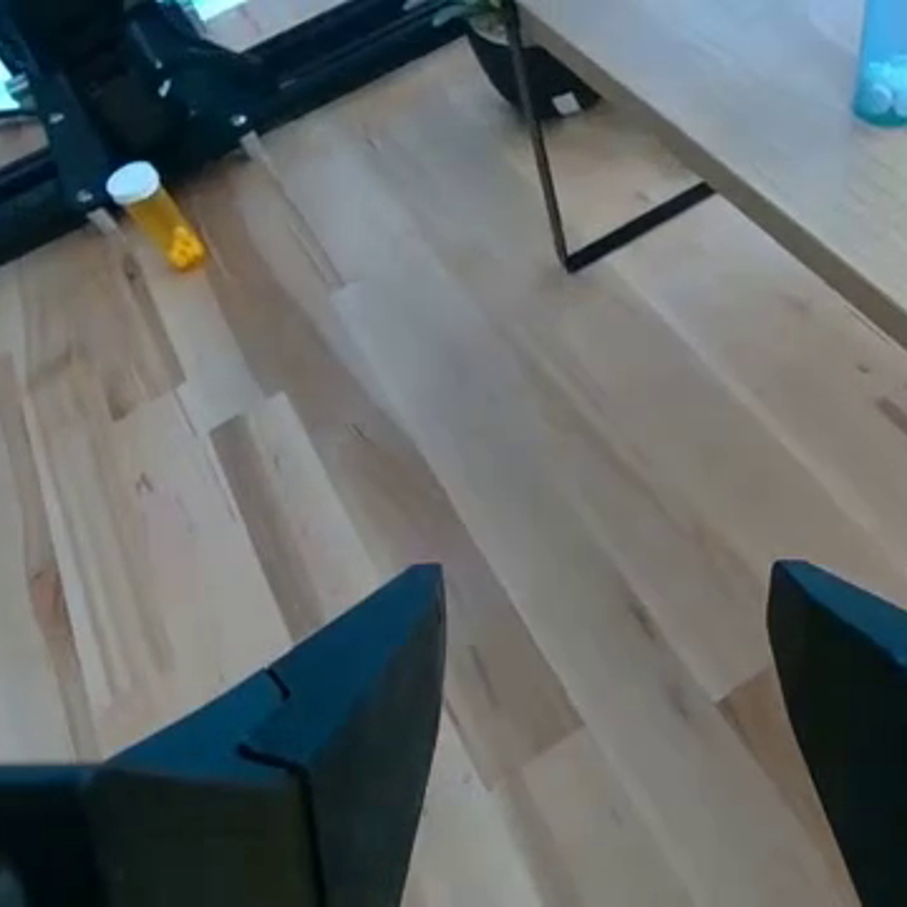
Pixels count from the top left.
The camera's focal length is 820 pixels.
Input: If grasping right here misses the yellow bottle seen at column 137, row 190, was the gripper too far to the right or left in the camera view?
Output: Right.
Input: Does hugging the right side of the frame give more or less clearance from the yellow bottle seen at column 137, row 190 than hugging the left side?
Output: More.
